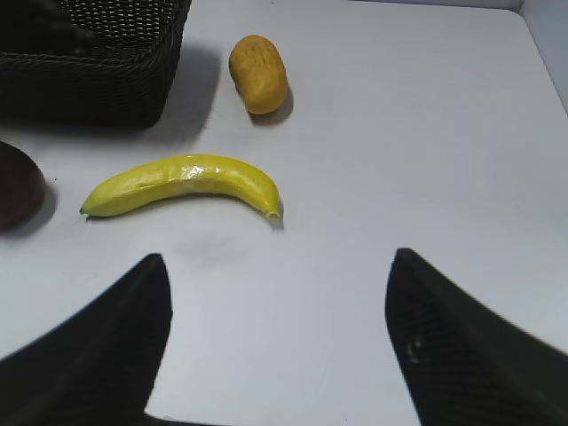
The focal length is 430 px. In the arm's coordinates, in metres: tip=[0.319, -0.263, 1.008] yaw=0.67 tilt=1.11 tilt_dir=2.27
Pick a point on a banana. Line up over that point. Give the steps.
Banana: pixel (182, 184)
Where the gripper would land: below the image
Gap right in the image ~ -0.101 m
Gap up in the image ~ 0.220 m
Image right, in the arm's axes = (cos(yaw), sin(yaw)) = (cos(0.67), sin(0.67)) = (0.784, 0.621)
Image up, in the arm's axes = (-sin(yaw), cos(yaw)) = (-0.621, 0.784)
Move = gap right * image right + gap up * image up = -0.101 * (0.784, 0.621) + 0.220 * (-0.621, 0.784) = (-0.216, 0.110) m
New position = tip + move = (0.319, -0.263) + (-0.216, 0.110) = (0.103, -0.153) m
Distance to move = sqrt((-0.216)**2 + 0.110**2) = 0.242 m
Lined up before moving (within 0.02 m)? 0.242 >= 0.02, so no
